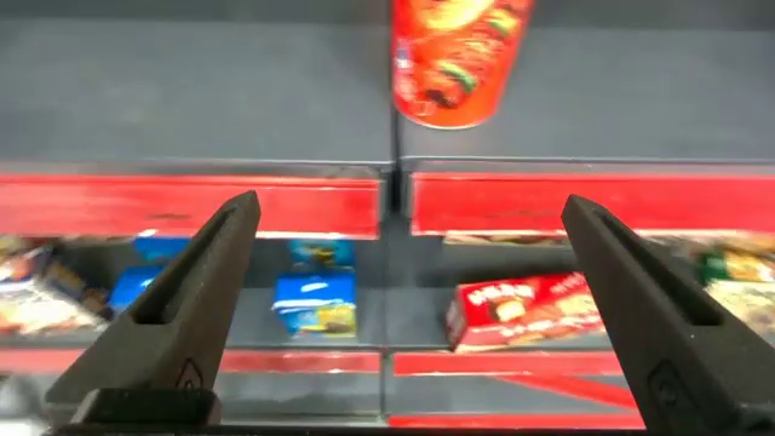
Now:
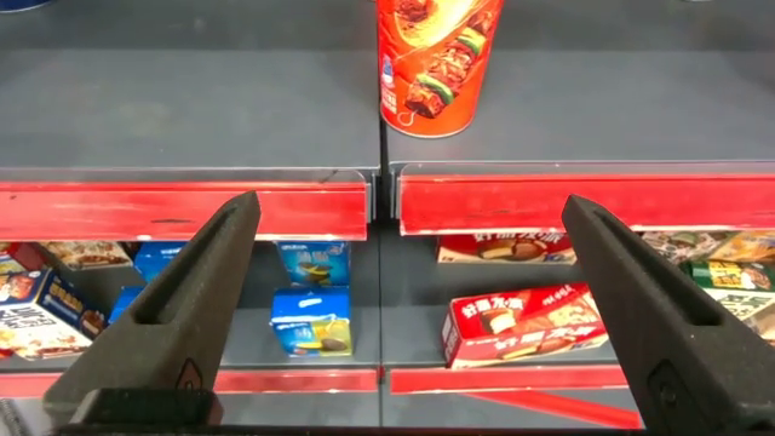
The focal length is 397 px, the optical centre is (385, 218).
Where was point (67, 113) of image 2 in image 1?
[51, 95]
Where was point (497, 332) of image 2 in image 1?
[503, 320]
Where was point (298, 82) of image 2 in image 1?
[303, 63]
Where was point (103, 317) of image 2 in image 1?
[105, 294]
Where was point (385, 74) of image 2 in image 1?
[400, 58]
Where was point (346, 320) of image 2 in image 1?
[351, 305]
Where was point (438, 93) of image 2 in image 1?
[460, 82]
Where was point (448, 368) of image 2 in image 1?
[452, 352]
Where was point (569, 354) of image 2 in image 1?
[577, 340]
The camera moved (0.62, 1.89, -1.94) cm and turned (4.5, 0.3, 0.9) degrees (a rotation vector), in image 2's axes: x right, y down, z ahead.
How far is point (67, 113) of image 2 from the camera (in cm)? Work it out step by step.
In image 1: (51, 95)
Lens distortion: small
Corrected for the turn = (51, 95) rotated by (-4.5, -0.3, -0.9) degrees = (53, 133)
Disparity in y = 133 − 113 = 20 px
Pixels from centre = 133 − 218 = -85 px
Depth = (focal length × move down − pixels from centre × move ahead) ÷ disparity = (397 × 1.89 − (-85) × (-1.94)) ÷ 20 = (750.33 − 164.9) ÷ 20 = 585.43 ÷ 20 = 29.3 cm
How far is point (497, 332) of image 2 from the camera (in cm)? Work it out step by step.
In image 1: (503, 320)
Lens distortion: small
Corrected for the turn = (503, 320) rotated by (-4.5, -0.3, -0.9) degrees = (505, 352)
Disparity in y = 352 − 332 = 20 px
Pixels from centre = 352 − 218 = 134 px
Depth = (focal length × move down − pixels from centre × move ahead) ÷ disparity = (397 × 1.89 − 134 × (-1.94)) ÷ 20 = (750.33 − (-259.96)) ÷ 20 = 1010.29 ÷ 20 = 50.5 cm
